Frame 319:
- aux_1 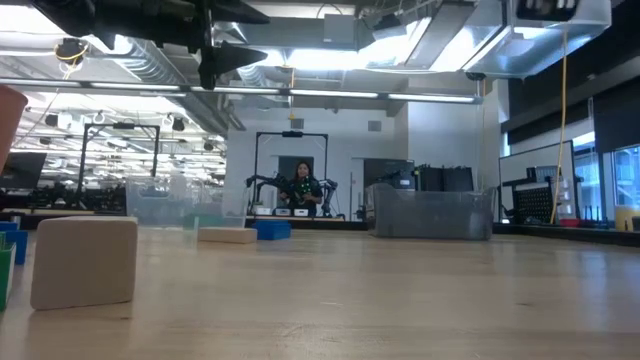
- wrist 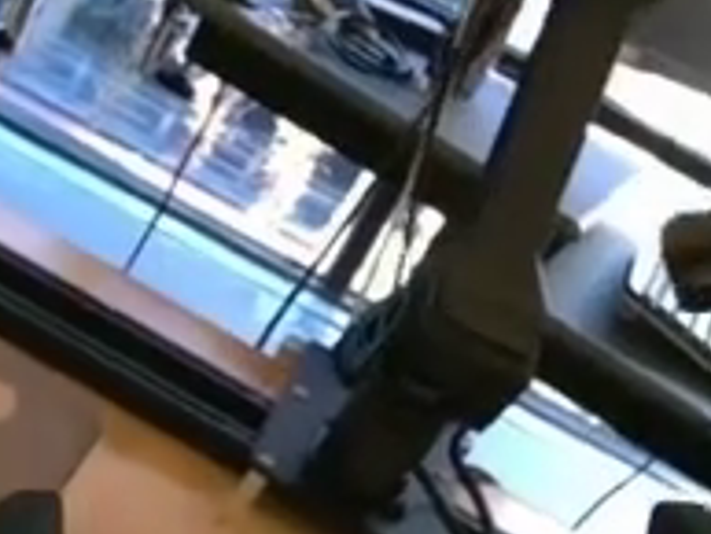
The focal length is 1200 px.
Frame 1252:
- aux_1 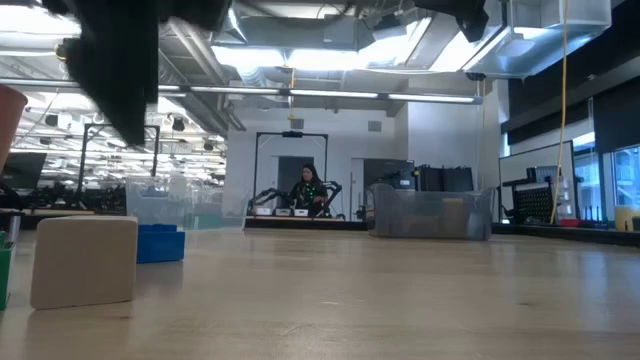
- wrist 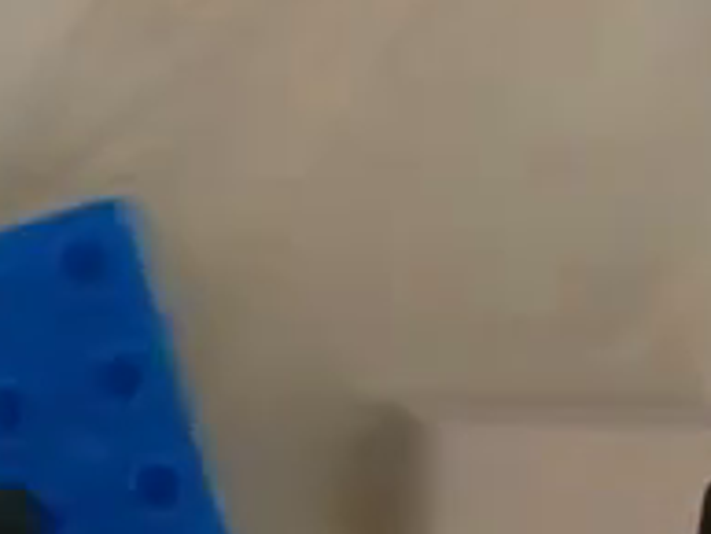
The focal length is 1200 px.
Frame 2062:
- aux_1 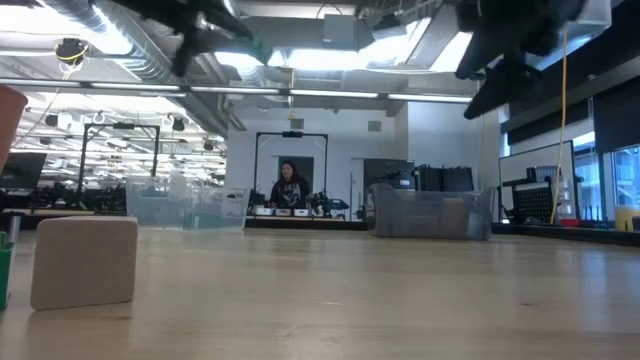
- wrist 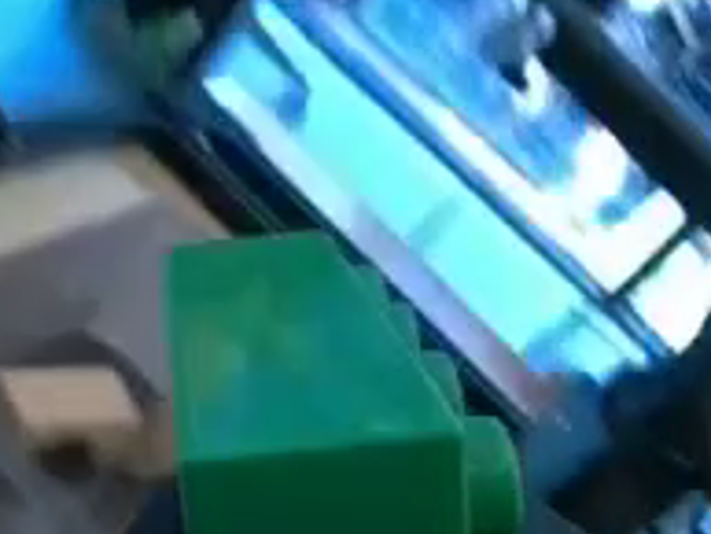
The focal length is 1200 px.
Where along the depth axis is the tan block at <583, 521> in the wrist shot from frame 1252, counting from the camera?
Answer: It's 7.2 inches away.
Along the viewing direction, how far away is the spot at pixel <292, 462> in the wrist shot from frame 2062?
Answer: It's roughly 3.3 inches from the lens.
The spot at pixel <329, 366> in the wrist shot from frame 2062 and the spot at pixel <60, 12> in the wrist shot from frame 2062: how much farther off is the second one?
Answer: The gap is 109.7 inches.
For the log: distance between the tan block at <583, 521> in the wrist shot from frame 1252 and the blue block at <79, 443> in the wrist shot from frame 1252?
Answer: Estimated: 3.0 inches.
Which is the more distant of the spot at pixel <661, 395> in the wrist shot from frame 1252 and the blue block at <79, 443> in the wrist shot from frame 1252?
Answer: The spot at pixel <661, 395> in the wrist shot from frame 1252.
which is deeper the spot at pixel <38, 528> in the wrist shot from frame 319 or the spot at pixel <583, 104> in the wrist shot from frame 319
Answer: I think the spot at pixel <583, 104> in the wrist shot from frame 319.
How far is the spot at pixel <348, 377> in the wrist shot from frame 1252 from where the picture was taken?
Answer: It's 7.9 inches away.
